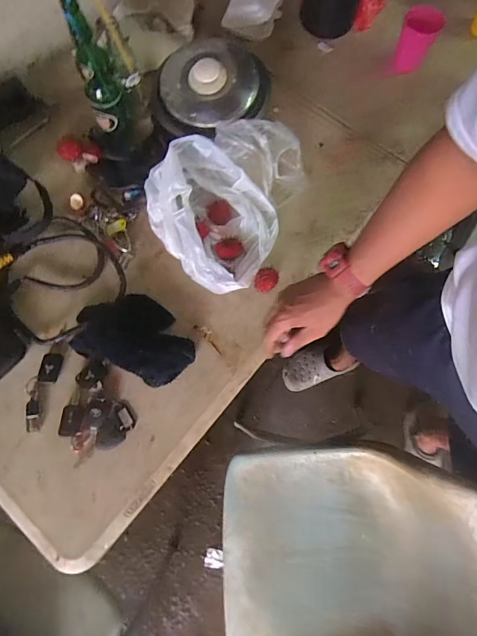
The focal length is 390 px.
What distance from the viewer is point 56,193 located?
0.723m

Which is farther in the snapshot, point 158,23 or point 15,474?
point 158,23

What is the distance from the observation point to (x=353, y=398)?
4.325 ft

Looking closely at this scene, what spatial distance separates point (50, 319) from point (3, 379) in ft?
0.381

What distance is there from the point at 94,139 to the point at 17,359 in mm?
433

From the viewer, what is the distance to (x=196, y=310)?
2.272ft

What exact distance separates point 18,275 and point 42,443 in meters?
0.287

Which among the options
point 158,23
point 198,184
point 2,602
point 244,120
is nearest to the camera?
point 244,120

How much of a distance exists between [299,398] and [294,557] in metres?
0.521

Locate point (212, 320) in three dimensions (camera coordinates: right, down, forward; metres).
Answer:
(-0.046, -0.002, 0.685)

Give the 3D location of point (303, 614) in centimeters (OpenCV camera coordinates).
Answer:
(13.0, 57.8, 85.3)

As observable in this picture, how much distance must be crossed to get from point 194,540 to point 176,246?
1024 millimetres

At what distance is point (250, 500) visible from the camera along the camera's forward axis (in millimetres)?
914

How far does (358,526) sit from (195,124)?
88.2 centimetres

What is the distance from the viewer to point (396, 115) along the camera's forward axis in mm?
772

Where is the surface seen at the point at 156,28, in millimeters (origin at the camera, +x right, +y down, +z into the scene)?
(-183, -649, 781)

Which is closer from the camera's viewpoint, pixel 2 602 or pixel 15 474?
pixel 15 474

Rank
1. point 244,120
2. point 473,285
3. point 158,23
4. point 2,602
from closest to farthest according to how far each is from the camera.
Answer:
point 473,285 → point 244,120 → point 158,23 → point 2,602

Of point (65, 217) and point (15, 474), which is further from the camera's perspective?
point (65, 217)

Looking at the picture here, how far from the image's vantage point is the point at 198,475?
4.279ft

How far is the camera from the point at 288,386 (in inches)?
52.63

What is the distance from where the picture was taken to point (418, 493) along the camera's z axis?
0.869 m

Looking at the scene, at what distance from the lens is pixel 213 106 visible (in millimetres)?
651
